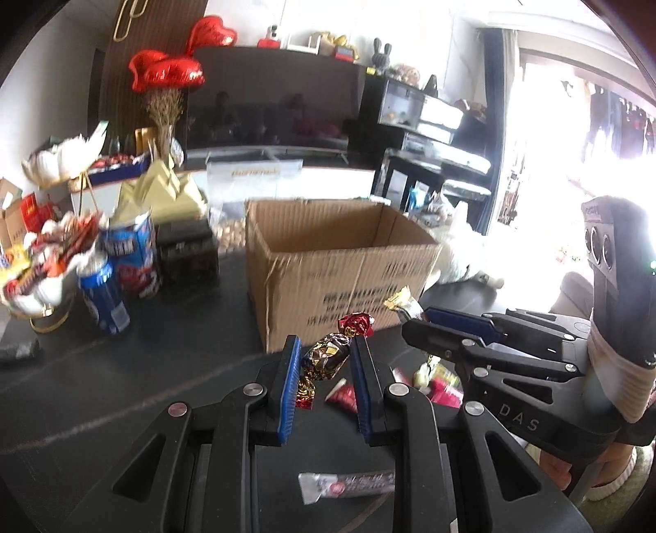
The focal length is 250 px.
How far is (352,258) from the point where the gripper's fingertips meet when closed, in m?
0.142

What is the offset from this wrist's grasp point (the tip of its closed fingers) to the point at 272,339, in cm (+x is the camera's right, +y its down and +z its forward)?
(-6.3, 3.9, 16.5)

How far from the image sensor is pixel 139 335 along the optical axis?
0.287m

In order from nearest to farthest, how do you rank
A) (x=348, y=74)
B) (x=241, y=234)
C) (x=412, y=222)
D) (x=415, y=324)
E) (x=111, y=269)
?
(x=415, y=324)
(x=111, y=269)
(x=412, y=222)
(x=241, y=234)
(x=348, y=74)

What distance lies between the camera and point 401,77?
143.7 centimetres

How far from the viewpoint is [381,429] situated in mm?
63

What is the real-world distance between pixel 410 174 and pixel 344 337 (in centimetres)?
207.9

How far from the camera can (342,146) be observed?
5.532ft

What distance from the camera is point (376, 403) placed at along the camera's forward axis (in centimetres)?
7.2

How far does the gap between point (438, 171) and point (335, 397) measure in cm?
188.5

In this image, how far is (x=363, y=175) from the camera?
1.555 metres

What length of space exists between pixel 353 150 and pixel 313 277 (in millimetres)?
1782

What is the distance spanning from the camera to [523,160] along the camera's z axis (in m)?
2.457

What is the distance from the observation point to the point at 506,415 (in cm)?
6.9

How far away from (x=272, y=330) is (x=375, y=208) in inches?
10.33

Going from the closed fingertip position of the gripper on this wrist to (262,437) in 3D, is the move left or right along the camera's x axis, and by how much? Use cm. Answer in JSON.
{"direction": "left", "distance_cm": 1.9}

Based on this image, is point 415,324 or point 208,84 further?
point 208,84

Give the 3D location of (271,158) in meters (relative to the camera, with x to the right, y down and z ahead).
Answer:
(-0.334, -0.752, 1.418)

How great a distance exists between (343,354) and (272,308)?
15.6cm

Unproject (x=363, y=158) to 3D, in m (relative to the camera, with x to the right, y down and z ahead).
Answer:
(0.291, -0.899, 1.715)

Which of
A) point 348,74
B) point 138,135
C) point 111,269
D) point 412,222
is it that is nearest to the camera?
point 111,269

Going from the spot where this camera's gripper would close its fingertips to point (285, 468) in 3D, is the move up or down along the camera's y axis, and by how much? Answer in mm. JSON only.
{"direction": "down", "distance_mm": 156}

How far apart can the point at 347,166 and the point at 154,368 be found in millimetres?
1604

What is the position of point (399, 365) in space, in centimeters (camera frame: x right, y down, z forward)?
(10.5, 12.2, 32.9)

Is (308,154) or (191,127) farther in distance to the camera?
(308,154)

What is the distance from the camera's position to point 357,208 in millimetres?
397

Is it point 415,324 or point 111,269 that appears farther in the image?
point 111,269
